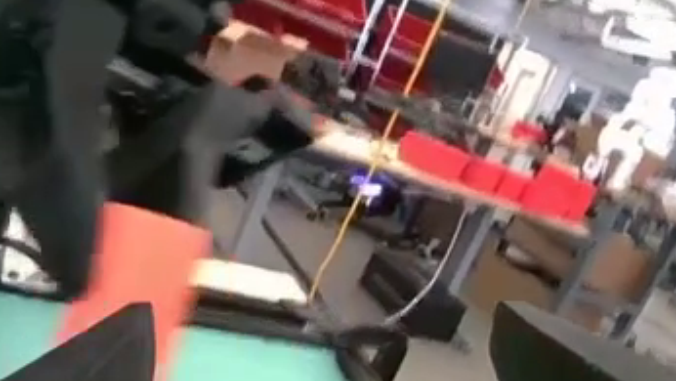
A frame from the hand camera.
point 635,211 range from camera (m): 3.31
point 567,350 ↔ point 596,215 distance (m): 3.39
estimated depth of point 528,147 (m): 3.64
